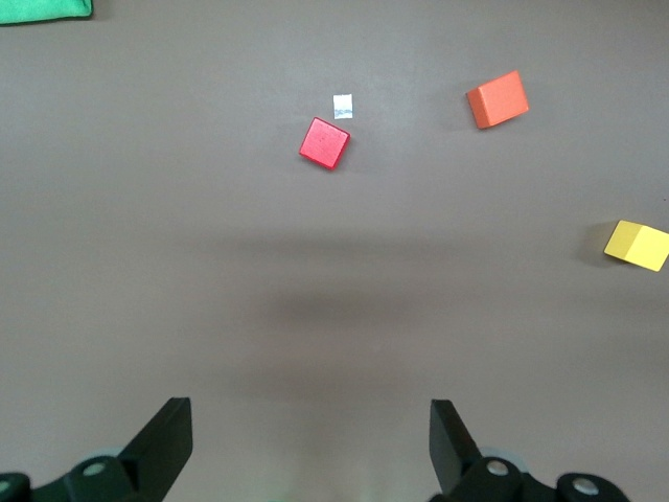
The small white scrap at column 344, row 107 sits 53 centimetres from the camera.
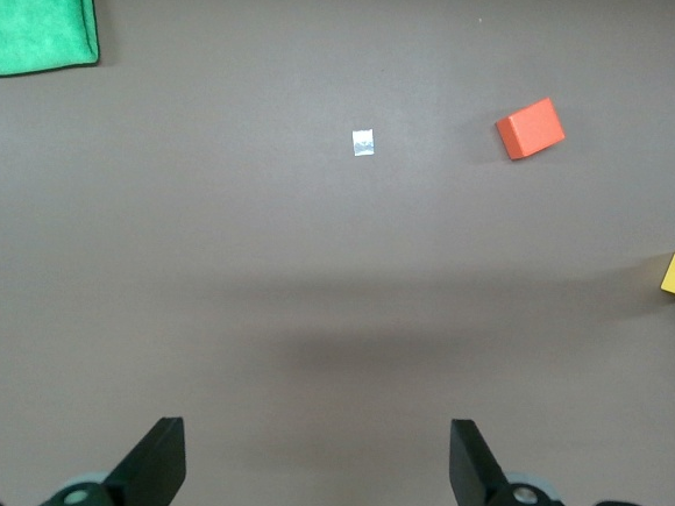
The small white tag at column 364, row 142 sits 55 centimetres from the camera.
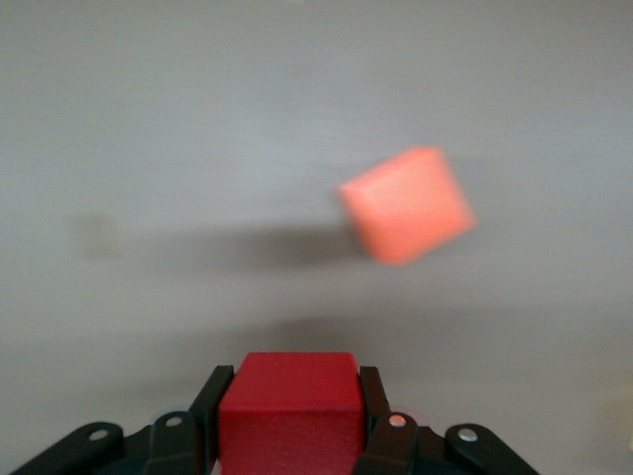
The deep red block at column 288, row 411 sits 12 centimetres from the camera.
